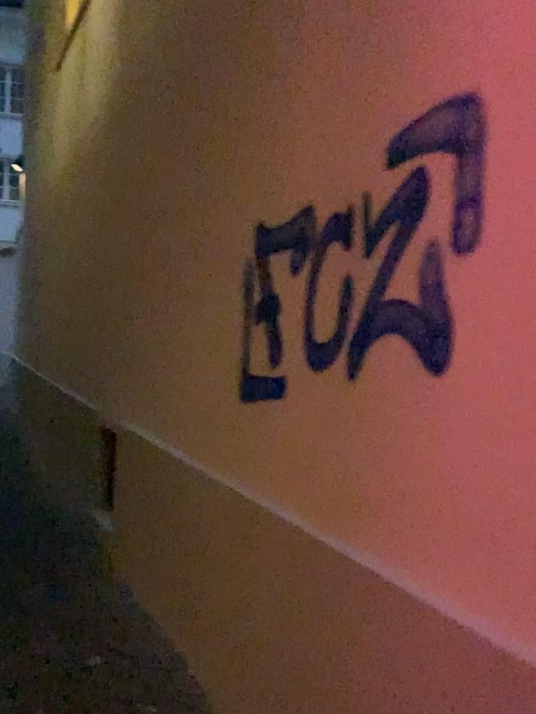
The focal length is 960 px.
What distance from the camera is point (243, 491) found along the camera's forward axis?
303 cm

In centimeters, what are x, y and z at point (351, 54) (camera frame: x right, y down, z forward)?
(21, -77, 247)

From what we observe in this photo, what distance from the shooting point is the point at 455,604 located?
1856 millimetres

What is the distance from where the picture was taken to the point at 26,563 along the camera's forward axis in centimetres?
484

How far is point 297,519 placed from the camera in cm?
262

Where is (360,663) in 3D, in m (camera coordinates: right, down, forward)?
(0.21, 0.70, 2.17)

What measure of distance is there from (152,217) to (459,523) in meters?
3.00

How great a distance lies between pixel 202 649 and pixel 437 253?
1.96 meters

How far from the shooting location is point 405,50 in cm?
218

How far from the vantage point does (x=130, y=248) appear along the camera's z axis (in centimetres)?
494

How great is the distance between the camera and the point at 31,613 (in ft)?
13.5

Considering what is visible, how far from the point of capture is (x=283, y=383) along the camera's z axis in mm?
2819

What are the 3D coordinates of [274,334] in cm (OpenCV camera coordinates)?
(2, -7, 292)

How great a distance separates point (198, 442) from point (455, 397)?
1854mm

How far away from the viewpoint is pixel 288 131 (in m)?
2.90
